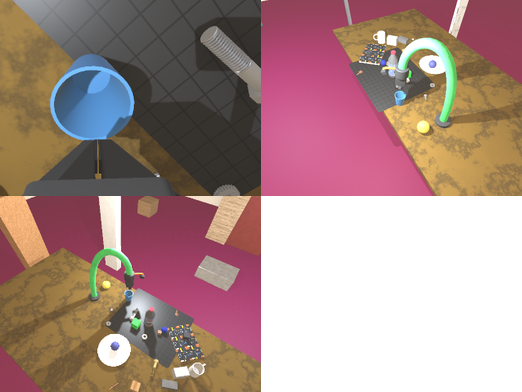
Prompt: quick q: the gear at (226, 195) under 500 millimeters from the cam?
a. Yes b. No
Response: a. Yes

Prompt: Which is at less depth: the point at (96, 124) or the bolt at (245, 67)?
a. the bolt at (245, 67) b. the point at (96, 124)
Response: b. the point at (96, 124)

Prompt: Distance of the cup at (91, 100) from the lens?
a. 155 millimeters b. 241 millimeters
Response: b. 241 millimeters

